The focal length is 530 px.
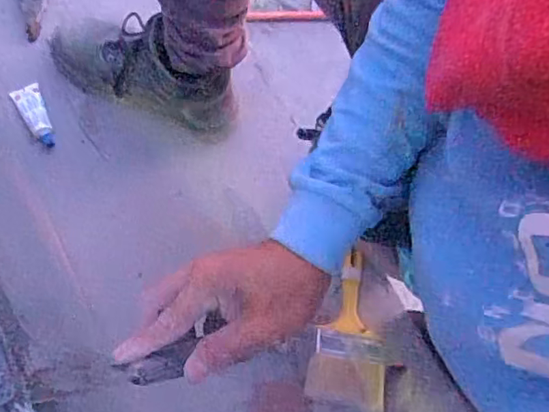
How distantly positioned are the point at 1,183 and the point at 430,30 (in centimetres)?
61.7

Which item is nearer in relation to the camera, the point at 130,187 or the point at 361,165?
the point at 361,165

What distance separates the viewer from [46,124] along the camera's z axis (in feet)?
2.543

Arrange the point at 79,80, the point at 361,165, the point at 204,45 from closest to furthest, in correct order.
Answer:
the point at 361,165 < the point at 204,45 < the point at 79,80

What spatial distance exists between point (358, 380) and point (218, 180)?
361mm

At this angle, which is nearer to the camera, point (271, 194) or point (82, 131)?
point (82, 131)

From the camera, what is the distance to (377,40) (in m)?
0.375

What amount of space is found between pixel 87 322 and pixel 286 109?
45.9cm

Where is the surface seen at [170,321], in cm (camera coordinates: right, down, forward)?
(-6.9, 7.7, 34.5)

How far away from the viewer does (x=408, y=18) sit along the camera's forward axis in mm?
360

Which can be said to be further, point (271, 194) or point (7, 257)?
point (271, 194)

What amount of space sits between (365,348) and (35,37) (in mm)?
711

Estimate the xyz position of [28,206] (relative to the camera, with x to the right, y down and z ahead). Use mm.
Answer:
(-362, 1, 731)

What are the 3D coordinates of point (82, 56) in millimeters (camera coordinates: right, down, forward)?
(-308, -241, 810)

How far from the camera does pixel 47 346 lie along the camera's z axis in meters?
0.677

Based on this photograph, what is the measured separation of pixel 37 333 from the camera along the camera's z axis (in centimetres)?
67.8

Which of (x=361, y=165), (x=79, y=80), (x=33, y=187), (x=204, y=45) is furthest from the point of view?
(x=79, y=80)

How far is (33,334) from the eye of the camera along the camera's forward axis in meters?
0.673

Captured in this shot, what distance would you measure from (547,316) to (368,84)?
18.4cm

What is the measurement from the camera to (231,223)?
865 millimetres

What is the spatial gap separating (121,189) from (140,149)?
0.073 meters

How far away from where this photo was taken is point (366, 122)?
1.240 ft

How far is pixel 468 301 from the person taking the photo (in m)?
0.322
